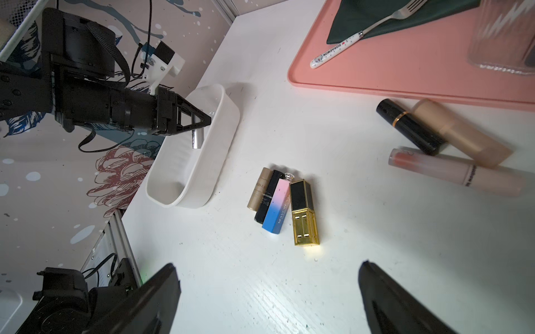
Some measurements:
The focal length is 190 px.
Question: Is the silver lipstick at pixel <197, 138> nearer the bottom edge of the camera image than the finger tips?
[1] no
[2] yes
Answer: [1] no

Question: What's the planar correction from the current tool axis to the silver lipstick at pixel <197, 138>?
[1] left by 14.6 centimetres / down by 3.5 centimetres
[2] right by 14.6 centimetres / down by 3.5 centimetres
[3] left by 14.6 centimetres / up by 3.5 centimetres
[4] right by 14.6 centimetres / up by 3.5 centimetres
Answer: [1] left by 14.6 centimetres / down by 3.5 centimetres

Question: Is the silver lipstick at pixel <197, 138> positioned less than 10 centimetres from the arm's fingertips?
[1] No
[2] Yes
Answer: [1] No

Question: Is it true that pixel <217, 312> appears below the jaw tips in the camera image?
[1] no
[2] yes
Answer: [2] yes

